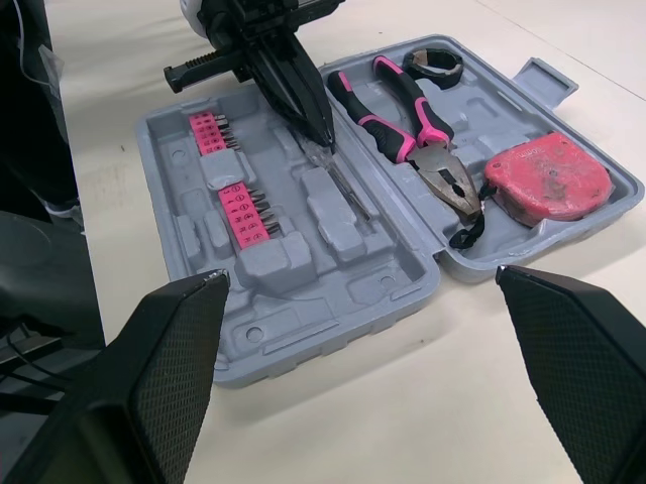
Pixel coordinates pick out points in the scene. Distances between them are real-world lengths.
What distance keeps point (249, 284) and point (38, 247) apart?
0.24m

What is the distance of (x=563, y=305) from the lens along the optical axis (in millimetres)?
75

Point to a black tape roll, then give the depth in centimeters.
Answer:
(435, 67), 31.7 centimeters

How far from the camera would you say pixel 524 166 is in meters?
0.24

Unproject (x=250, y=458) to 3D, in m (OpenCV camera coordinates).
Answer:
(-0.031, 0.087, 0.161)

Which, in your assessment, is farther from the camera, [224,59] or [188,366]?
[224,59]

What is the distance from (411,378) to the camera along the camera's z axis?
178mm

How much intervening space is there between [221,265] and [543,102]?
0.24 m

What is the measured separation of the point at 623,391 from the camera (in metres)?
0.06

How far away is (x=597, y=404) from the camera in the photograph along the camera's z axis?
0.07 m

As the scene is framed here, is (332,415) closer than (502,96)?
Yes

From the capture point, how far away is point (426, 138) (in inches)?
10.02

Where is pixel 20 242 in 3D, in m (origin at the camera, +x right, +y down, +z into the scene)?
(-0.250, 0.000, 0.321)

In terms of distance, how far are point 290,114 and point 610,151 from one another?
215 millimetres

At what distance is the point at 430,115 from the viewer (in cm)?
26.5

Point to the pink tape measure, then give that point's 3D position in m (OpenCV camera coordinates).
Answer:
[545, 176], at (0.125, -0.038, 0.229)

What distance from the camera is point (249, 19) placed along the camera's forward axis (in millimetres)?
224

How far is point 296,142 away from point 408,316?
13.7cm

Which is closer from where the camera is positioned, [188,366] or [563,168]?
[188,366]
